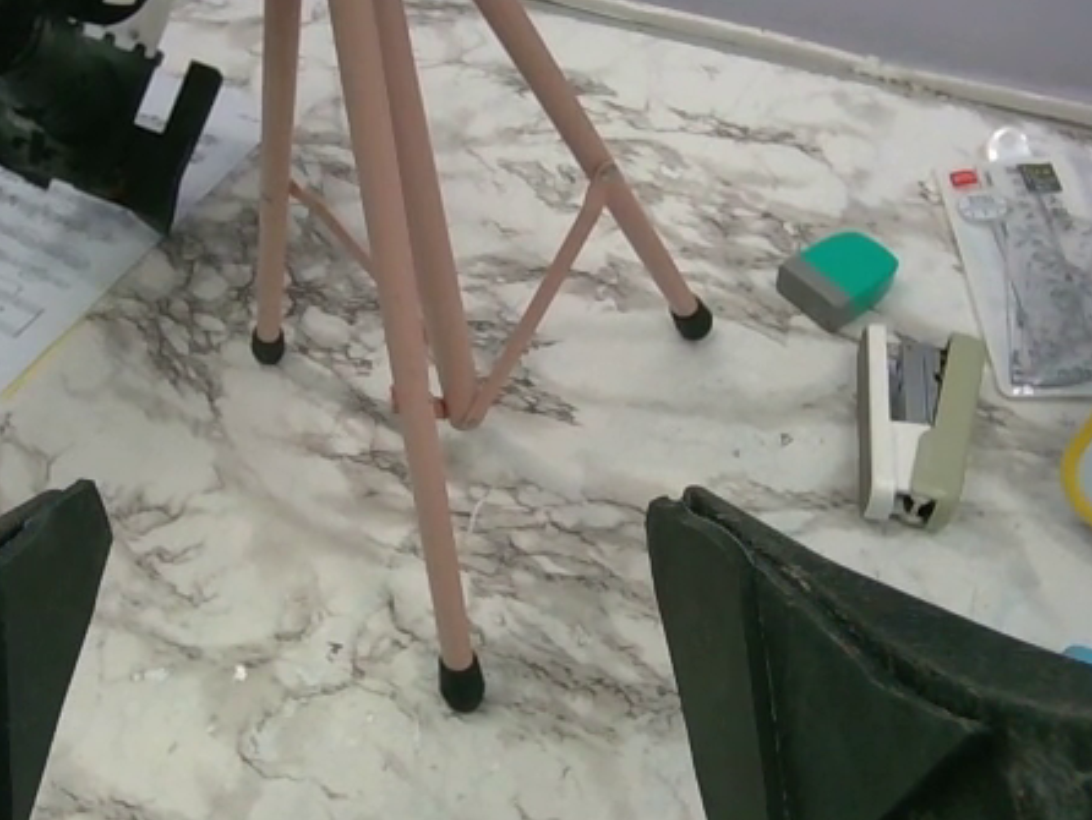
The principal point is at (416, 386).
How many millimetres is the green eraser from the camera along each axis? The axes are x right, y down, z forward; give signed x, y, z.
(222, -56, 506)
